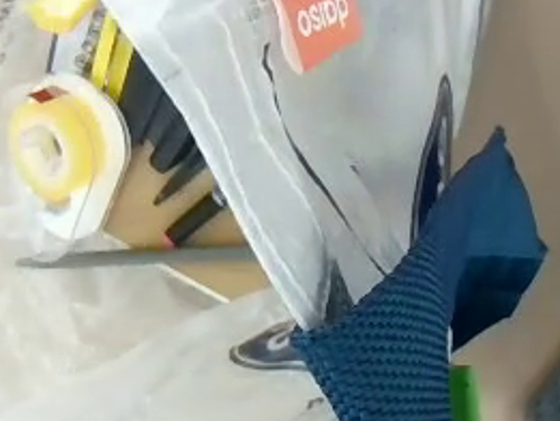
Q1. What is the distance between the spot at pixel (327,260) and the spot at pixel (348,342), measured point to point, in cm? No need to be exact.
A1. Approximately 2 centimetres.

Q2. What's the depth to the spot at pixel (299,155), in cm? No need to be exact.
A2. Approximately 13 centimetres.

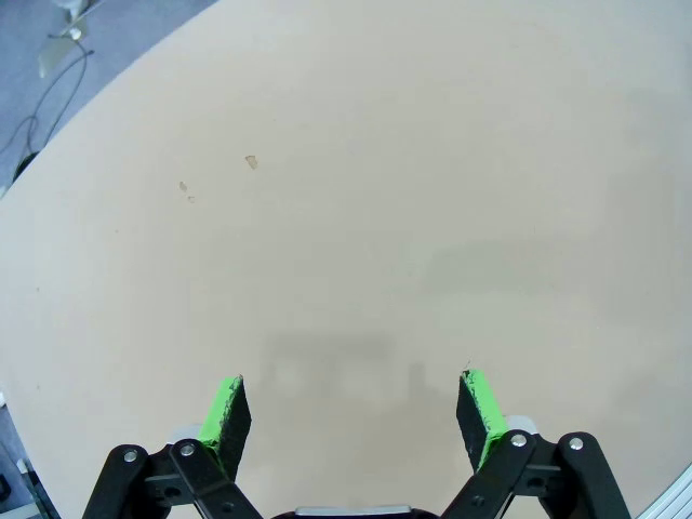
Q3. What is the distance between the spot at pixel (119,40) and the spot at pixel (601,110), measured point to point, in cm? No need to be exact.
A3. Approximately 178 centimetres.

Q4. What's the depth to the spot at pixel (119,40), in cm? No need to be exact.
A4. Approximately 123 centimetres.

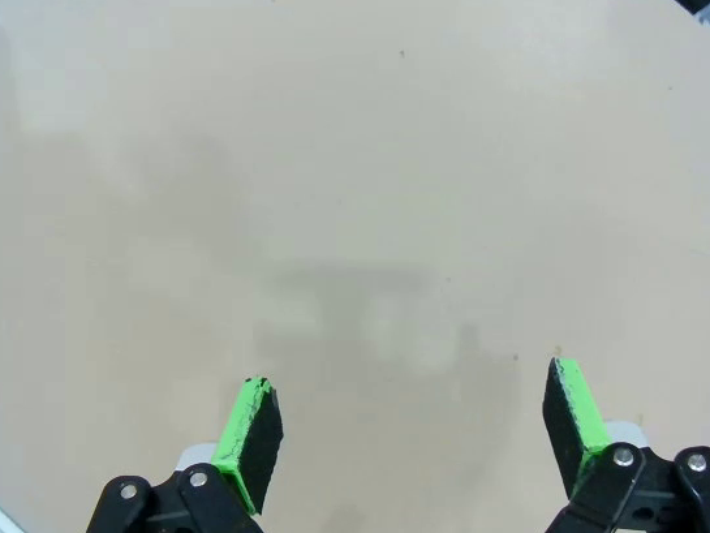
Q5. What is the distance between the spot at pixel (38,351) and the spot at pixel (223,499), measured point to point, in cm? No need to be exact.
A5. Approximately 24 centimetres.

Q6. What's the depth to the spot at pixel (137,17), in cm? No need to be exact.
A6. Approximately 30 centimetres.

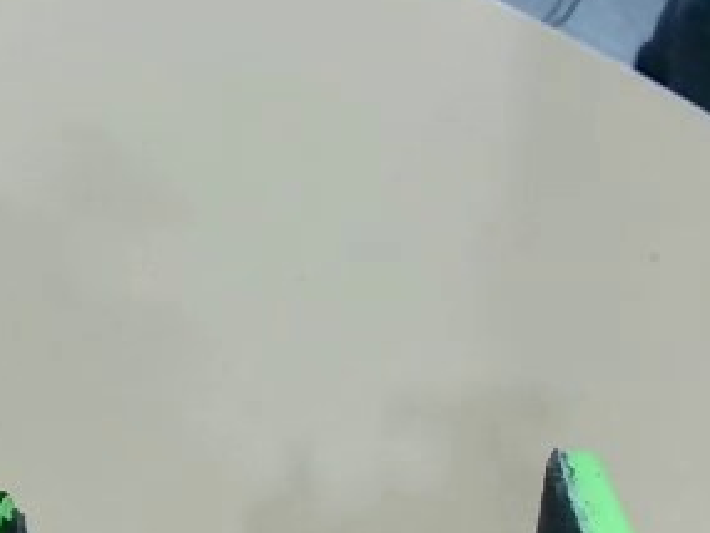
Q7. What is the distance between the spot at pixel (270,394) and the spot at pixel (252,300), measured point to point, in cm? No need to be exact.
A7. Approximately 5 centimetres.

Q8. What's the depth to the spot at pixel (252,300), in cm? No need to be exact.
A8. Approximately 50 centimetres.

